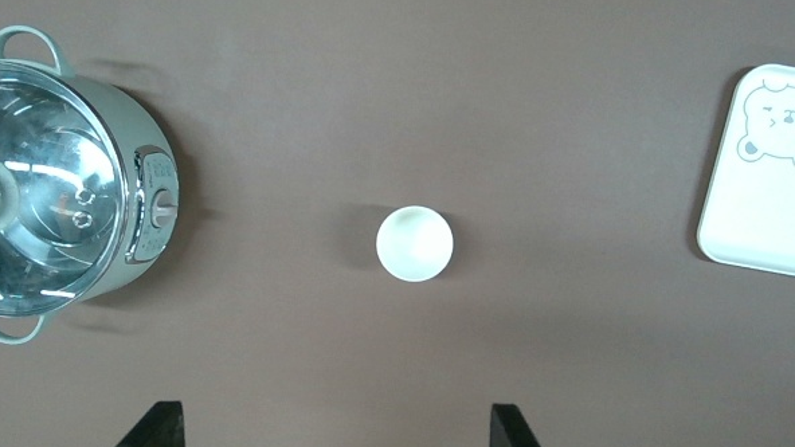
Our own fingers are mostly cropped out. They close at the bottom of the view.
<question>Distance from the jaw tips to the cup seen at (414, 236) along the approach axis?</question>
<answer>Approximately 38.5 centimeters.</answer>
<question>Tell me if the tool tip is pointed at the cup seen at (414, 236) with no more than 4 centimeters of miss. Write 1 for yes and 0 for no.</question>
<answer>0</answer>
